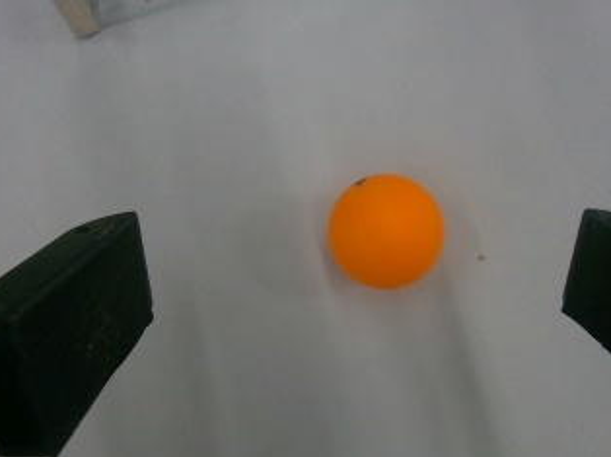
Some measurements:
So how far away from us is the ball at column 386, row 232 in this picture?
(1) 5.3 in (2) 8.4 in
1
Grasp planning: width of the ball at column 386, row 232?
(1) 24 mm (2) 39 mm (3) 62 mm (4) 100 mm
2
